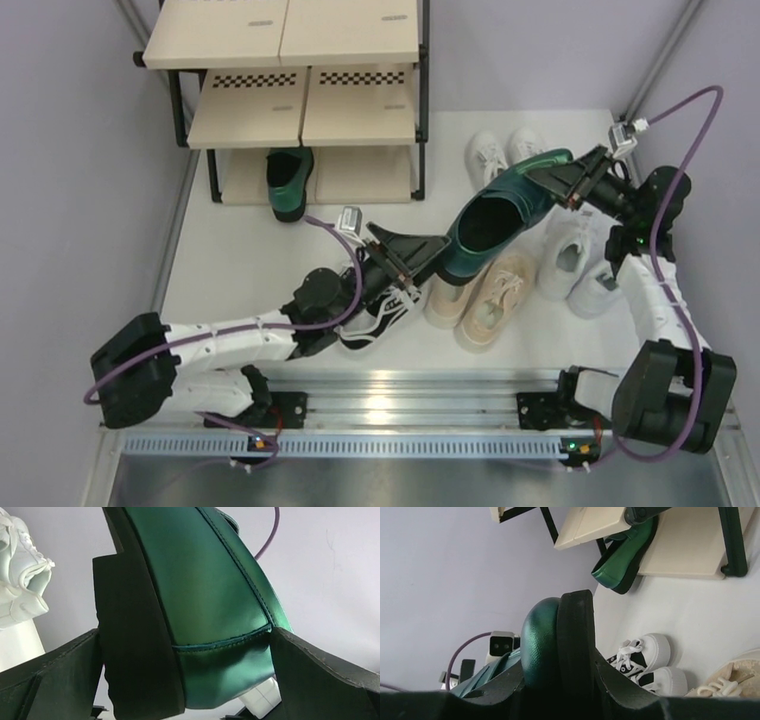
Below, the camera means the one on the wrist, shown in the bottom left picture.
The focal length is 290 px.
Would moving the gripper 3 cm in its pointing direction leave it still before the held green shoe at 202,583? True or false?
False
